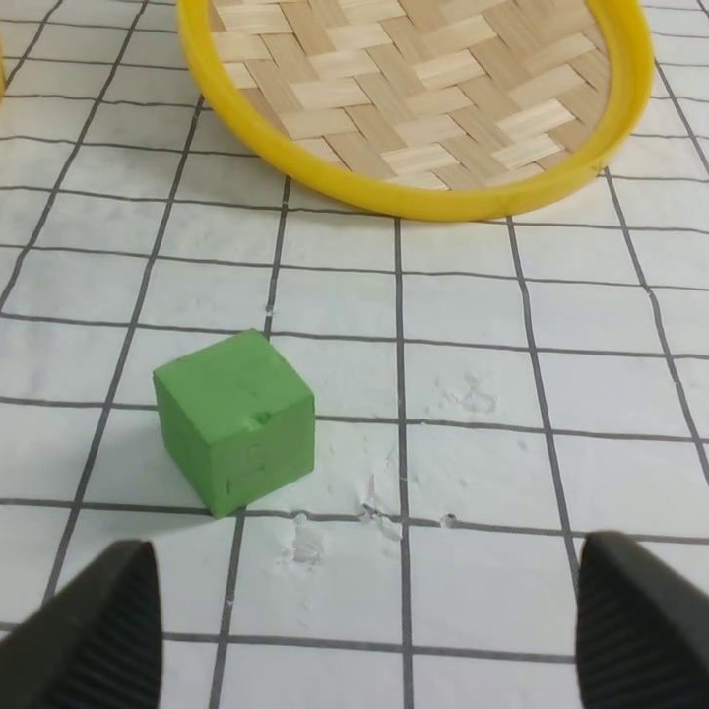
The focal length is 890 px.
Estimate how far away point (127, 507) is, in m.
0.263
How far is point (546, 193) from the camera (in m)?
0.383
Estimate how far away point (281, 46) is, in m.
0.416
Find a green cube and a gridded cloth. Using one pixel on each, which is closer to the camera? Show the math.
Green cube: at (230, 390), depth ≈ 25.0 cm
Gridded cloth: at (633, 360), depth ≈ 31.8 cm
Comparison: 25.0 < 31.8
Closer to the camera: green cube
